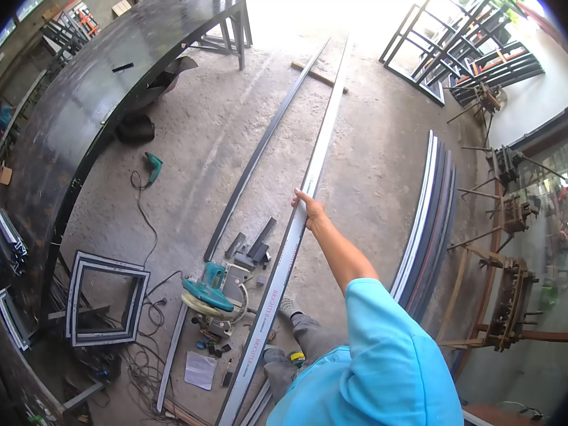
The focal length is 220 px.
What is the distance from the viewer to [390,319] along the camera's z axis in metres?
0.24

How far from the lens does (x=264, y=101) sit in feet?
5.33

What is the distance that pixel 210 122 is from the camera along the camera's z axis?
1540 millimetres

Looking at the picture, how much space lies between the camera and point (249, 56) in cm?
173.8

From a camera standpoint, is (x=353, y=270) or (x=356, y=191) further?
(x=356, y=191)

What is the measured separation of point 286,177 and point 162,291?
1159 mm

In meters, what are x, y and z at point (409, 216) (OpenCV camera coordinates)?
(1.011, 0.025, 1.555)

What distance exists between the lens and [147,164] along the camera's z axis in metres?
1.37

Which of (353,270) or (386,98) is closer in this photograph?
(353,270)

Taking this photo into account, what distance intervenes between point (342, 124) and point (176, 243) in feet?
5.02

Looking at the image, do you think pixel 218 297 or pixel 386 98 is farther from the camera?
pixel 386 98

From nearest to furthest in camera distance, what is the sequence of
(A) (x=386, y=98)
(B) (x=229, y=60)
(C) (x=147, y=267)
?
(C) (x=147, y=267), (B) (x=229, y=60), (A) (x=386, y=98)

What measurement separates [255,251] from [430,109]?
2.49 m

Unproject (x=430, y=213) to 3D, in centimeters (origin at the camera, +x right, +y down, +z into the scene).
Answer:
(124.4, -0.6, 156.1)

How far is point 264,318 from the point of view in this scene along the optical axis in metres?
0.54

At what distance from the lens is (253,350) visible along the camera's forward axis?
0.50 meters

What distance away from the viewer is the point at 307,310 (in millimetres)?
1335

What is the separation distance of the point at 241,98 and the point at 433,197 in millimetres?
1863

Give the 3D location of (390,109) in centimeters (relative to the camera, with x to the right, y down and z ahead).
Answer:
(108.0, -106.1, 185.3)

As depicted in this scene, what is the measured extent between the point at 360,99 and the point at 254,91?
993mm

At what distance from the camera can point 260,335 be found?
51.8 centimetres

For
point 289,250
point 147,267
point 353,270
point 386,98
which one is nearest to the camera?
point 353,270

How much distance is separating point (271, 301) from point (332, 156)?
1255 millimetres
